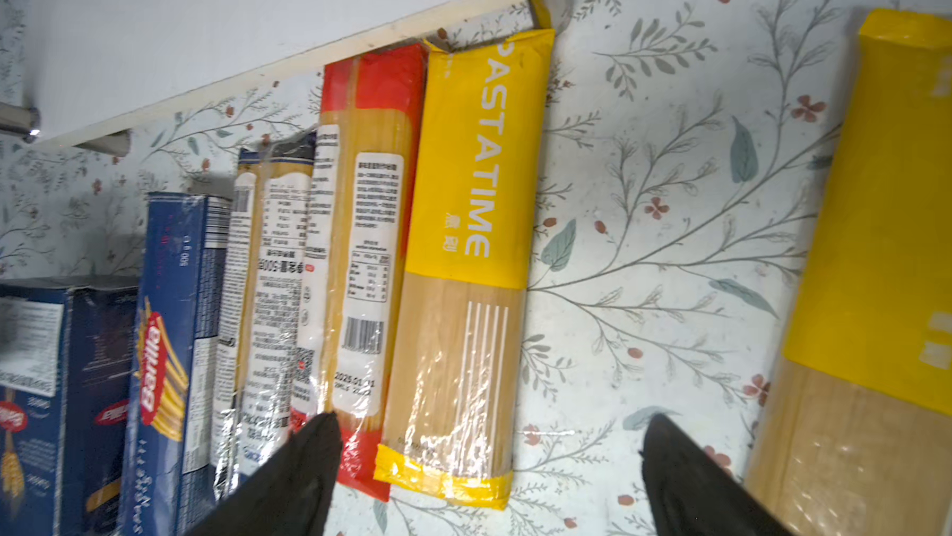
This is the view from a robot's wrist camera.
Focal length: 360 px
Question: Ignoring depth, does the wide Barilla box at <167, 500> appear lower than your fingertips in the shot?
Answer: Yes

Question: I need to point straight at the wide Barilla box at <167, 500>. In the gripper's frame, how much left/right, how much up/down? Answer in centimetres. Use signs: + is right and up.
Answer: [-24.8, -21.2]

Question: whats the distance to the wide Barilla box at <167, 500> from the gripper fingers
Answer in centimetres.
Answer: 34.1

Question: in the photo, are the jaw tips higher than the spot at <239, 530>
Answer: Yes

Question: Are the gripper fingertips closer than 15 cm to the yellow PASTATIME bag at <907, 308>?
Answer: No

